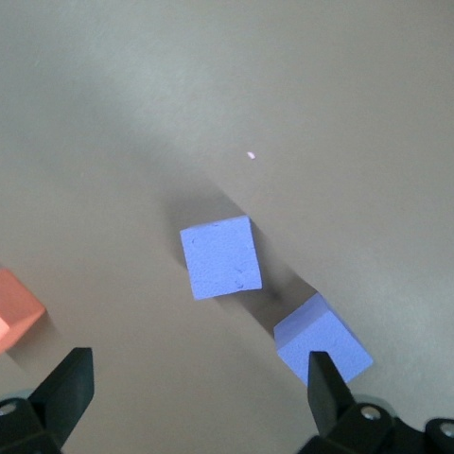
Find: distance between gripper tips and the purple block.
17.3 centimetres

